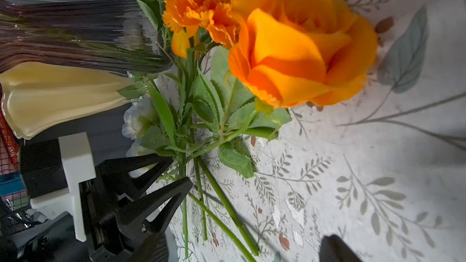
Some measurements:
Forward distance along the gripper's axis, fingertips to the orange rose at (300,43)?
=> 3.1 centimetres
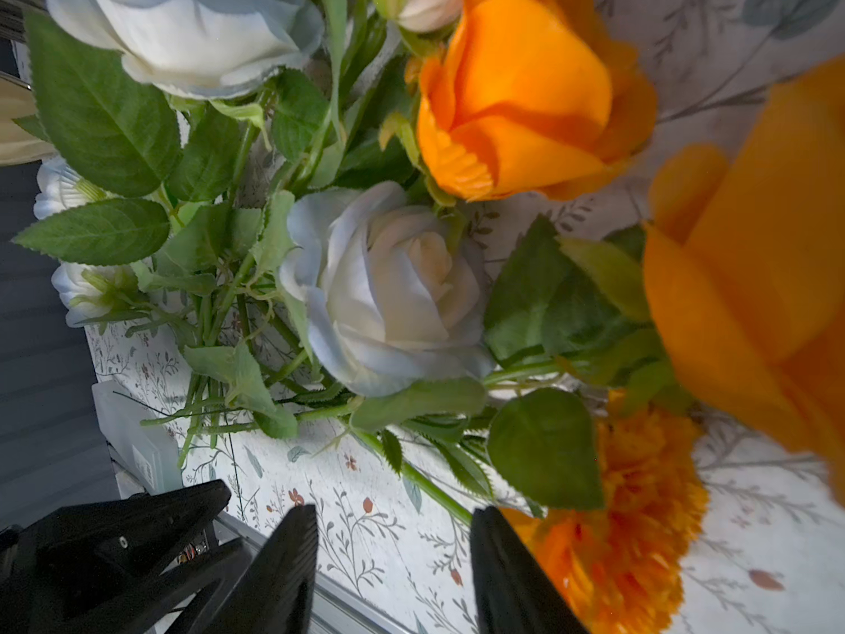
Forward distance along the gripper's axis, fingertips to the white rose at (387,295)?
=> 4.0 centimetres
